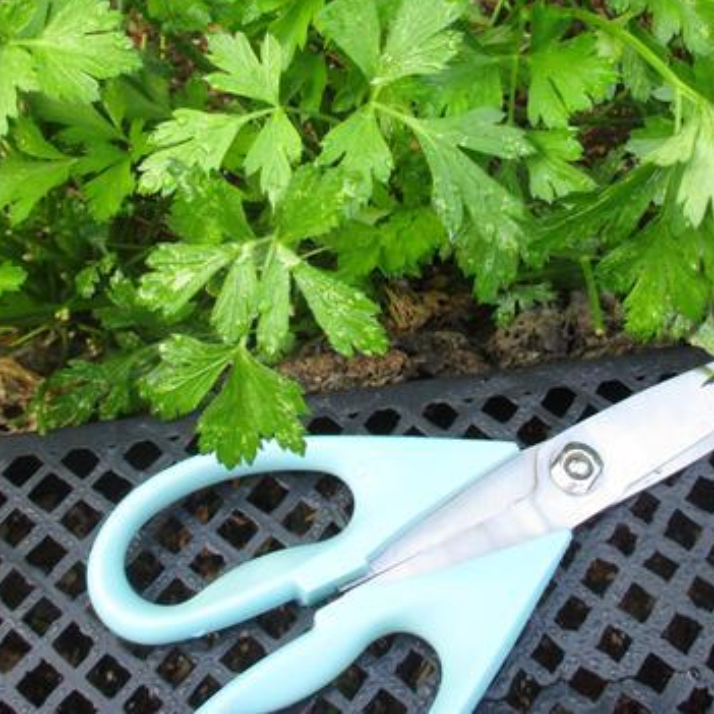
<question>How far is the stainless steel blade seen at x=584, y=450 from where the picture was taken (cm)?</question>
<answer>44.2 cm</answer>
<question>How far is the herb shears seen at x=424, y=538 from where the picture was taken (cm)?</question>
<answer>43.1 cm</answer>
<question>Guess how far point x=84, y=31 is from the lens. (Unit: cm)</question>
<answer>43.2 cm</answer>
